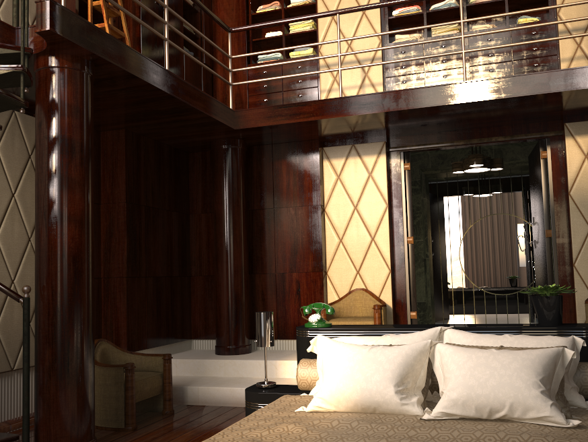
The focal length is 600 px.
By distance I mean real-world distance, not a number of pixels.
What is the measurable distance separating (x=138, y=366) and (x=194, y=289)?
1.57 meters

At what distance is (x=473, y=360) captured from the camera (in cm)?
226

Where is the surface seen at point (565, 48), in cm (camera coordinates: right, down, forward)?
(227, -144, 497)

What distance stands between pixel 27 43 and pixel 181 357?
2949mm

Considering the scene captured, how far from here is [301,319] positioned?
5430mm

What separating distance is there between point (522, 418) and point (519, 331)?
31.2 inches

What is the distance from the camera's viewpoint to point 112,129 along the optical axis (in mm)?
4962

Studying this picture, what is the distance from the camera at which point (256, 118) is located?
5.03 metres

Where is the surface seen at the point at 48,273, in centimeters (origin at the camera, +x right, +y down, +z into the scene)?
(-132, 28, 323)

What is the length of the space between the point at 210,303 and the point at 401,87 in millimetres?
2702

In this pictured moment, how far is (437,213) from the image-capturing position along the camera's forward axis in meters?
7.08

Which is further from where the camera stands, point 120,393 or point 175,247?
point 175,247

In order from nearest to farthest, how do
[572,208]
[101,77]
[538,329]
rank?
[538,329], [101,77], [572,208]

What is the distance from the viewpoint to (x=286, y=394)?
294 centimetres

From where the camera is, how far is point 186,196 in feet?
19.2

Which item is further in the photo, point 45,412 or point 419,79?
point 419,79

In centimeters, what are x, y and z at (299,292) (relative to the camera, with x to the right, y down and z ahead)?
(5, 65, 546)

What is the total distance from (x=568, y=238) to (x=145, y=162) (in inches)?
144

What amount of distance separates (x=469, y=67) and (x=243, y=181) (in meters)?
2.26

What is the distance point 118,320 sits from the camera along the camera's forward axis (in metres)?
4.83

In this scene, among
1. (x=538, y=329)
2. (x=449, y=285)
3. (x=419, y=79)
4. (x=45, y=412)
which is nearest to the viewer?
(x=538, y=329)

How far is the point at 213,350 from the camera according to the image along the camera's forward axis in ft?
18.4

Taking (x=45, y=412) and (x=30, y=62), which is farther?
(x=30, y=62)
